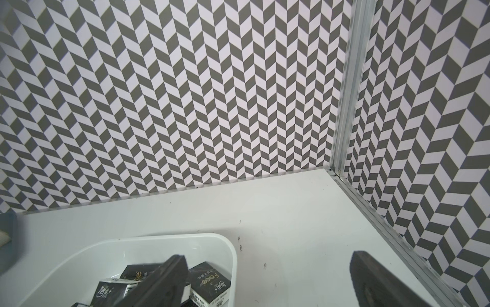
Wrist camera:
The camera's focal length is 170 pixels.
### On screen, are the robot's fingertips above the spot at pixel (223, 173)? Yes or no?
No.

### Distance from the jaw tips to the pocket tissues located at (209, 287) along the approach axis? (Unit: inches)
2.9

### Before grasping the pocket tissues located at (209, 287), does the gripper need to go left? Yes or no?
Yes.

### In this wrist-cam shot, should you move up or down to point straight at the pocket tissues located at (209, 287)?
down

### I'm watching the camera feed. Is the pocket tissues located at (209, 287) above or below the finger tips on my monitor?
Below.

